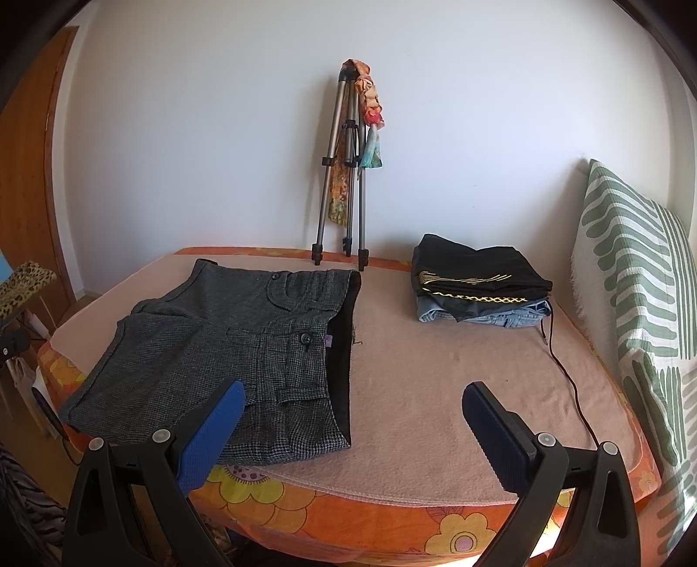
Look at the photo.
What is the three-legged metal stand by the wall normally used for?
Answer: It is normally used to hold a camera or similar device steady.
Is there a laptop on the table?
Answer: No, there is no laptop on the table.
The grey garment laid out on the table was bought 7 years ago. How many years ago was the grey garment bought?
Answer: The grey garment was bought 7 years ago.
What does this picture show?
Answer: Two dark gripper arms reach over a cloth-covered table holding a grey garment laid out flat and a small pile of folded clothes, with other items standing behind and beside them.
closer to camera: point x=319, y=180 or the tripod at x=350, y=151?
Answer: The tripod at x=350, y=151 is nearer.
